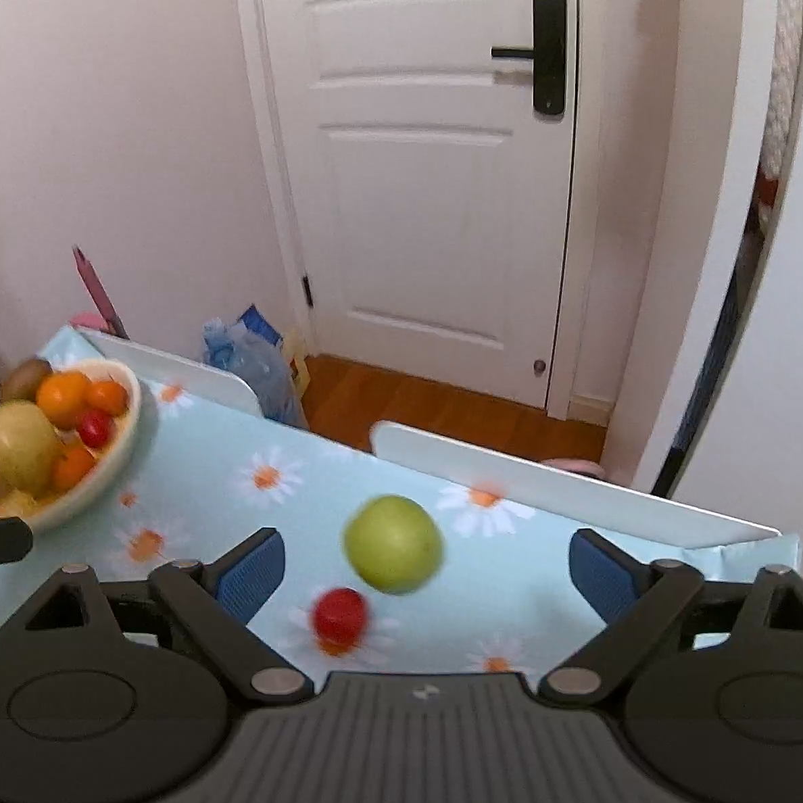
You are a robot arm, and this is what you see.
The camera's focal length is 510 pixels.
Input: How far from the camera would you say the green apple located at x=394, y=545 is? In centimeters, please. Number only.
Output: 25.3
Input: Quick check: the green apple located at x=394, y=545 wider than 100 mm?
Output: No
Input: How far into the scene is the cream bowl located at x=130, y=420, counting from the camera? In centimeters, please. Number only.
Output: 34.7
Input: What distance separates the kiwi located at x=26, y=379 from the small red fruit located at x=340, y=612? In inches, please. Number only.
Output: 14.4
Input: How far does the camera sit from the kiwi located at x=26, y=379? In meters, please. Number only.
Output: 0.356
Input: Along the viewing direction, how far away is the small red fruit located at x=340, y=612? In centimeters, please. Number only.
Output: 24.7
